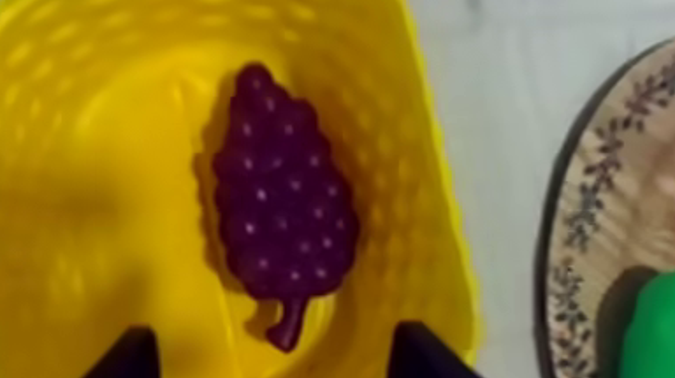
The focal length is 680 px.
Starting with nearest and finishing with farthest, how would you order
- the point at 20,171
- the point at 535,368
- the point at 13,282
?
the point at 13,282
the point at 20,171
the point at 535,368

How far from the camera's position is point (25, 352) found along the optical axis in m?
0.255

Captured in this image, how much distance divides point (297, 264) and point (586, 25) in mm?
234

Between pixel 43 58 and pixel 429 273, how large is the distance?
0.202 m

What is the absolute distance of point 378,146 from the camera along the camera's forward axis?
311mm

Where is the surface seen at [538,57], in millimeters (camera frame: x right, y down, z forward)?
(120, -78, 386)

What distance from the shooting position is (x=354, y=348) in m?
0.341

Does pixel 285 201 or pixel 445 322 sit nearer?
pixel 445 322

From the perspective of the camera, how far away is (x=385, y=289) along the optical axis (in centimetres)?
32.2

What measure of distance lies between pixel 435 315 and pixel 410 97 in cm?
8.9

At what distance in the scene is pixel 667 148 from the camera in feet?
1.255

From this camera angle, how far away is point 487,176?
0.374m

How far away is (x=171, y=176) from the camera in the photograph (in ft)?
1.160

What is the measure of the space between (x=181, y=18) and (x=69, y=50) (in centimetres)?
5.9

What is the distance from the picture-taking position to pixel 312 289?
1.044 ft

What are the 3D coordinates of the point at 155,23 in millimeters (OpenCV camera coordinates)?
(-91, -84, 328)

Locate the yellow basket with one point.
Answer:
(20, 32)

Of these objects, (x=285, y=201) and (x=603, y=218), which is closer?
(x=285, y=201)
